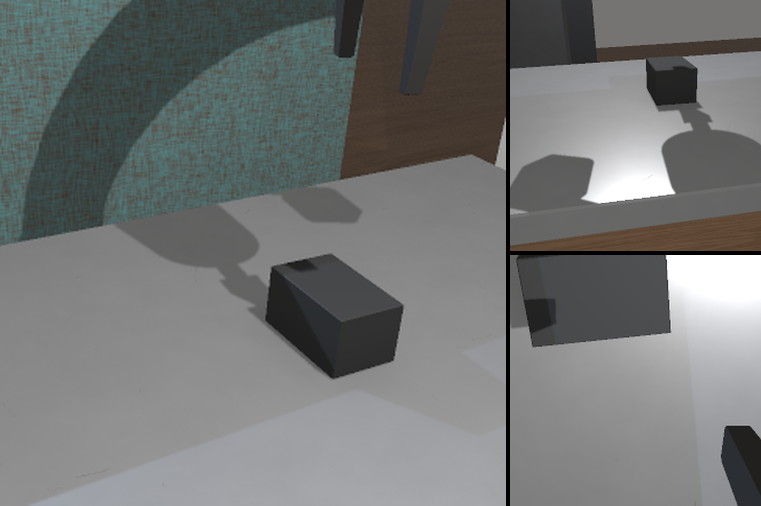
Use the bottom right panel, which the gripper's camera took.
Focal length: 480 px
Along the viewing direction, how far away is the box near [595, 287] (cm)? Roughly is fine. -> around 30 centimeters
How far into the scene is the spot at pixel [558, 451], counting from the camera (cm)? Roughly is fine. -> around 41 centimeters
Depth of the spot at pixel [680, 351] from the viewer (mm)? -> around 377 millimeters
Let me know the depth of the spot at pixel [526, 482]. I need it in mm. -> around 426 millimeters
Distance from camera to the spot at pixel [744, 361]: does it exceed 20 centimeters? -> yes
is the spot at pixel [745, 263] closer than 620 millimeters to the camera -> yes
